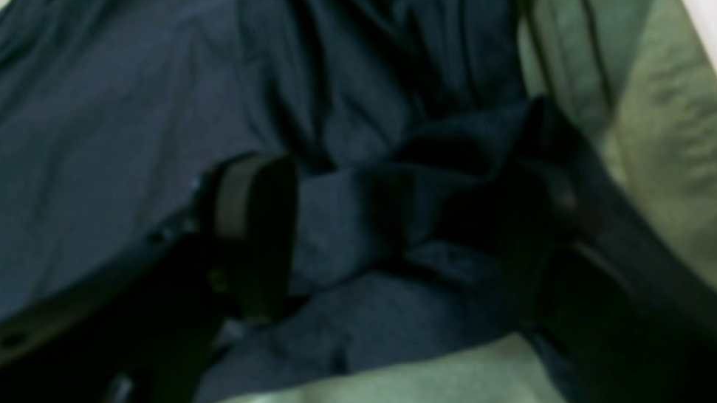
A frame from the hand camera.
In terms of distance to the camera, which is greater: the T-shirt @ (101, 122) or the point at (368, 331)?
The T-shirt @ (101, 122)
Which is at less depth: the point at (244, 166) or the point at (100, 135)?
The point at (244, 166)
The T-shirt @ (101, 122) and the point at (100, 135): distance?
Around 9 millimeters
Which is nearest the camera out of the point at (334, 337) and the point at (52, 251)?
The point at (334, 337)
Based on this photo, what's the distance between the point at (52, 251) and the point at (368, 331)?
Around 245 millimeters
